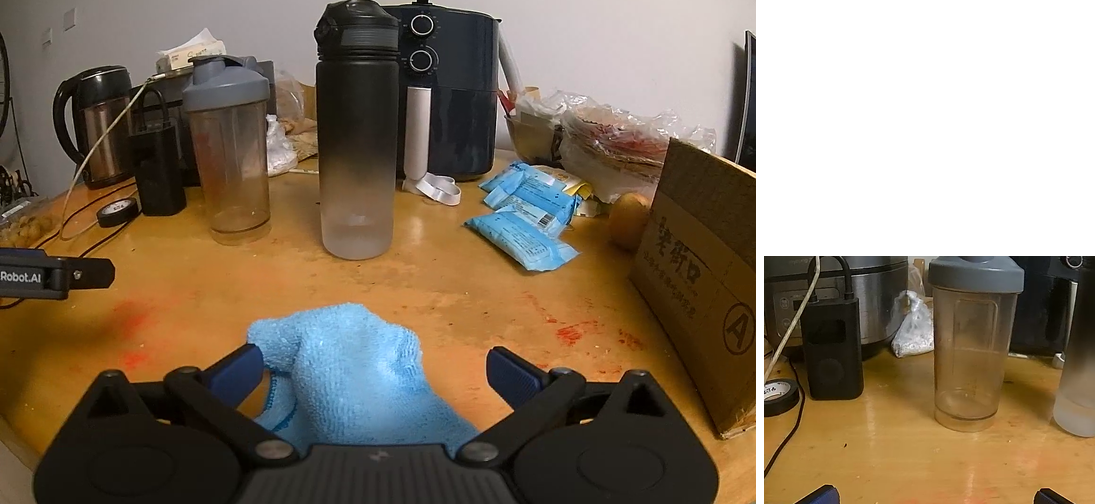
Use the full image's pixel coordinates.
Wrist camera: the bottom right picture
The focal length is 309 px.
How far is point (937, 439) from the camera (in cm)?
33.7
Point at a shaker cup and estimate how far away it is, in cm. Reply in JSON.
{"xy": [971, 330], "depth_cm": 28.7}
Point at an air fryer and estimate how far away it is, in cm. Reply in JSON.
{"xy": [1037, 281], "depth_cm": 48.8}
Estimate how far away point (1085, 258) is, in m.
0.261
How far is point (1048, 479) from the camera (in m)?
0.284
